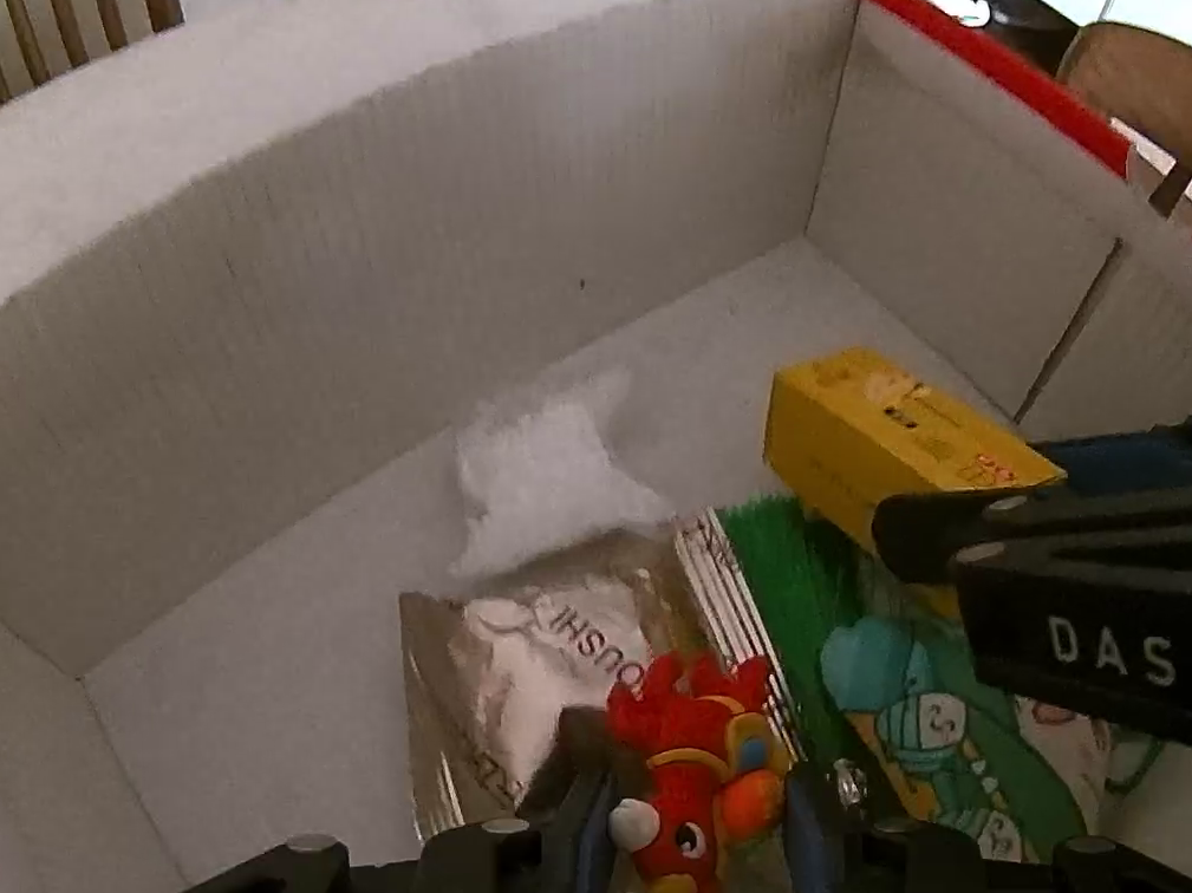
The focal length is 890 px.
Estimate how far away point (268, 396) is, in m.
0.188
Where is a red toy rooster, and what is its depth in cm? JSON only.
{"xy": [705, 737], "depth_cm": 14.5}
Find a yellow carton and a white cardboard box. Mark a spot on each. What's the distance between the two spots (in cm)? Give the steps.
Yellow carton: at (857, 434), depth ≈ 19.4 cm
White cardboard box: at (141, 514), depth ≈ 18.0 cm
Offset in the image plane ≈ 16.9 cm
Depth offset = 19.4 − 18.0 = 1.4 cm
Total distance = √(offset in the image plane² + depth offset²) = √(16.9² + 1.4²) = 17.0 cm
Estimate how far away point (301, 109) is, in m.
0.314
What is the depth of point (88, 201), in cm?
28.2
